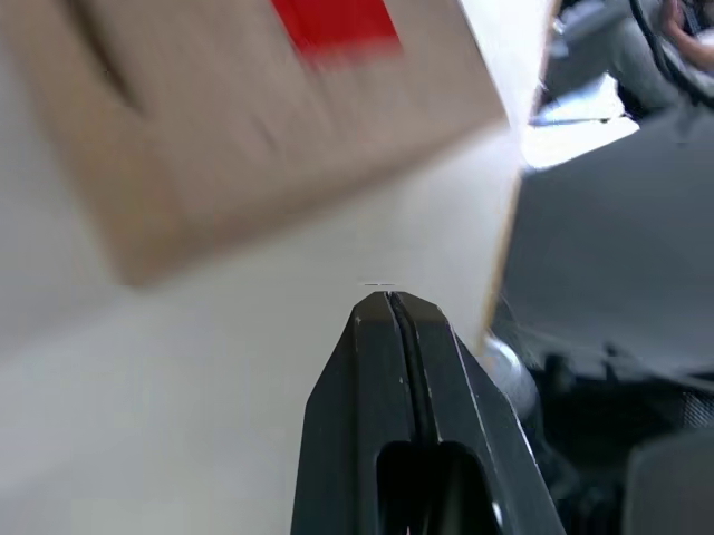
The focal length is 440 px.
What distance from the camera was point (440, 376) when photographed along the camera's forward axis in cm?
6.6

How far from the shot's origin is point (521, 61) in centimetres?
30.3

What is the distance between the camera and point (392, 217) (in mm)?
201

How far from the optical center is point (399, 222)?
20.5 cm

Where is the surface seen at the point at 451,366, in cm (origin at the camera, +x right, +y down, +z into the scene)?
(1.5, 1.5, 6.8)

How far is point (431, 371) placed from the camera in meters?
0.066

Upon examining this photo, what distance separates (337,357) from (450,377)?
19 millimetres

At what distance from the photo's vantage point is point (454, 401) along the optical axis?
63mm

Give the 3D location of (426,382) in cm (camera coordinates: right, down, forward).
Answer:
(1.0, 1.6, 6.4)

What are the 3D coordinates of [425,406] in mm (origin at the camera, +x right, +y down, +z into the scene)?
(10, 19, 62)

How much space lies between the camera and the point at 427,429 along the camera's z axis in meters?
0.059

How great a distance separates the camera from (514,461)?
5.8 cm

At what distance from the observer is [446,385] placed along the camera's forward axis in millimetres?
65
